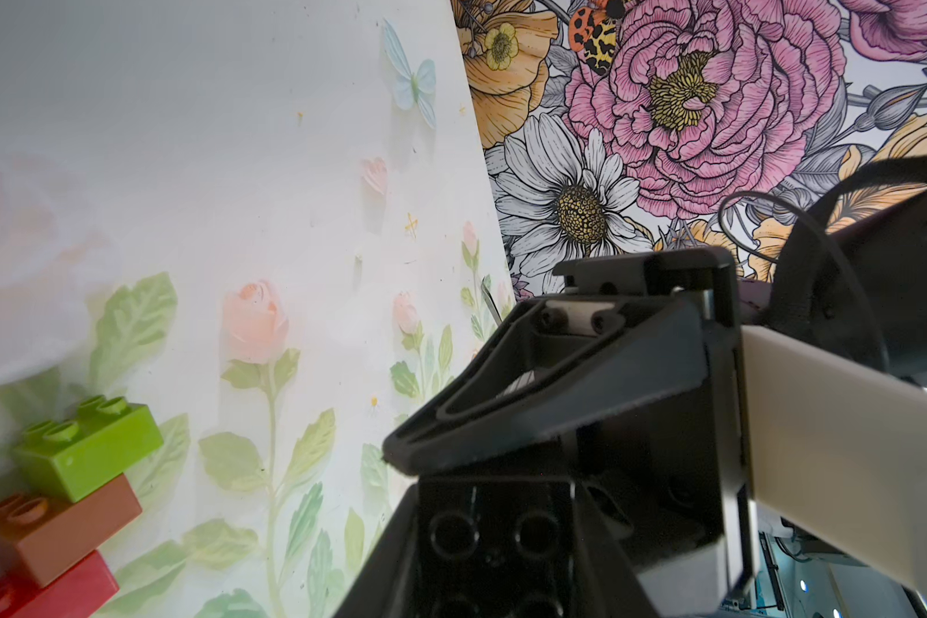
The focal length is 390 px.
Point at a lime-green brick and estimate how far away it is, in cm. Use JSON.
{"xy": [73, 454], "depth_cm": 14.5}
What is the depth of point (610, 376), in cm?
10.0
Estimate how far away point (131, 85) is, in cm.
19.9
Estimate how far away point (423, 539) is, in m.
0.076
